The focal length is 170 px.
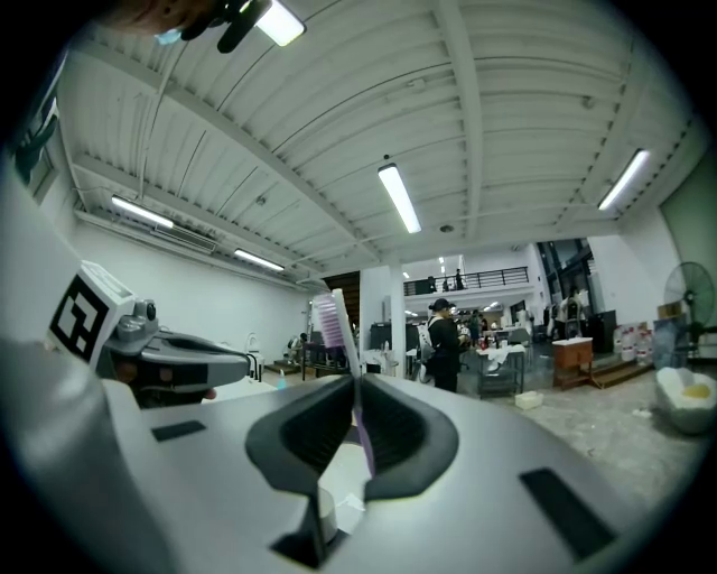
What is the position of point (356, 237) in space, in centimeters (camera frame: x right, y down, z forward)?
(-5.4, -88.3, 284.4)

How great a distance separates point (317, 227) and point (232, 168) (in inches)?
61.84

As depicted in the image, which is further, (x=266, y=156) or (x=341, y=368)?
(x=341, y=368)

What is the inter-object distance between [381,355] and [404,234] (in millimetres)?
2211

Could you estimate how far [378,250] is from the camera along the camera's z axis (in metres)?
3.597

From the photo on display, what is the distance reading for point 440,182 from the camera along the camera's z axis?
1.761m

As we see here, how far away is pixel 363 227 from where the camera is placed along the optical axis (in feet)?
9.177

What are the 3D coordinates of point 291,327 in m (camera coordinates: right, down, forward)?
(-2.159, 1.259, 5.076)

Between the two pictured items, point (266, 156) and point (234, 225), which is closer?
point (266, 156)

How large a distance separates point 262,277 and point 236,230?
186.7cm

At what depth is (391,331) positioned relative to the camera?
337.0 centimetres

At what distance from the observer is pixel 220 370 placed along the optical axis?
12.3cm

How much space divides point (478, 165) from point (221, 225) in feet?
12.125

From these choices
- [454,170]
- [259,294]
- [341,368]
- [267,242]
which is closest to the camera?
[454,170]

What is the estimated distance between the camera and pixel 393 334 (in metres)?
3.182

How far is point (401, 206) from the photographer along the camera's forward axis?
181.3 centimetres

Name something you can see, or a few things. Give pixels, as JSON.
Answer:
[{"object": "purple toothbrush", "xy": [333, 318]}]

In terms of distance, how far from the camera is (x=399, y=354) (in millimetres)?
3039
